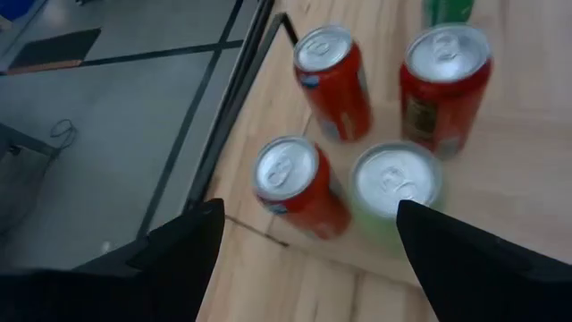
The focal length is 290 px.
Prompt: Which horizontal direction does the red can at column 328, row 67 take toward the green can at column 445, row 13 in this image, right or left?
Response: right

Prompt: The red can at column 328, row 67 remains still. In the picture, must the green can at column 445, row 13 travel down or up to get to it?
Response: down

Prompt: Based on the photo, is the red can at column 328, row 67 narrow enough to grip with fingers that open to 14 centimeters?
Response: yes

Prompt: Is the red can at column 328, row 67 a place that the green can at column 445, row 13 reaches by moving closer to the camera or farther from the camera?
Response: closer

